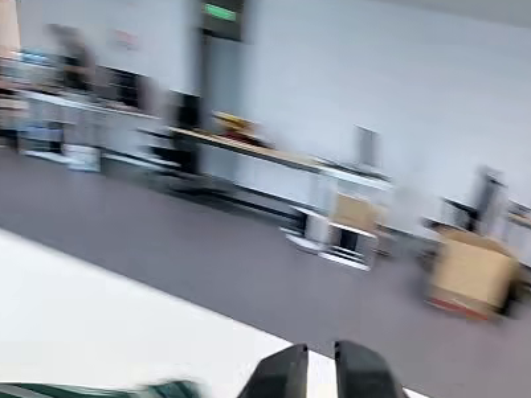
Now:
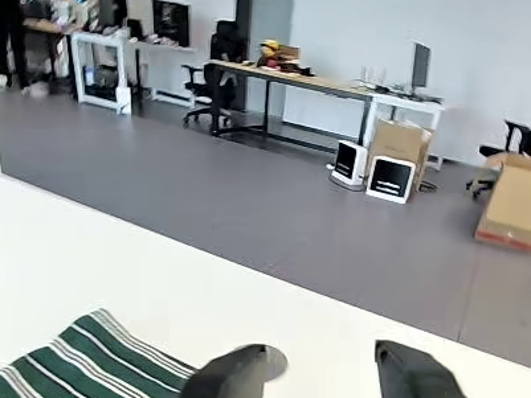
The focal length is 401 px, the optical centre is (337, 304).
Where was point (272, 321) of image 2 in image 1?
hidden
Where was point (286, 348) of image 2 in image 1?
out of view
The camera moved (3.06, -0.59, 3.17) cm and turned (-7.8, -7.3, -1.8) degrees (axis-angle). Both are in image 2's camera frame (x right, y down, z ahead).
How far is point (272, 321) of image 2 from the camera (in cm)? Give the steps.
In image 1: hidden, so can't triangulate
Estimated depth ≈ 34.4 cm
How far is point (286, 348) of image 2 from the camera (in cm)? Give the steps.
In image 1: out of view, so can't triangulate
Estimated depth ≈ 31.9 cm
